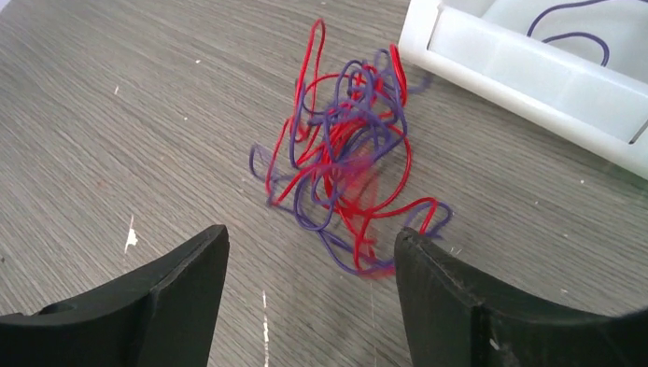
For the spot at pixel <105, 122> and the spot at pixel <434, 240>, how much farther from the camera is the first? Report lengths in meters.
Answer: 0.099 m.
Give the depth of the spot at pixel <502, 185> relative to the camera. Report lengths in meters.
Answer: 0.188 m.
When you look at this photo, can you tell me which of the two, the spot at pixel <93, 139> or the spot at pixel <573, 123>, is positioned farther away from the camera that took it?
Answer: The spot at pixel <93, 139>.
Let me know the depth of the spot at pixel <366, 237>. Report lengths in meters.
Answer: 0.199 m.
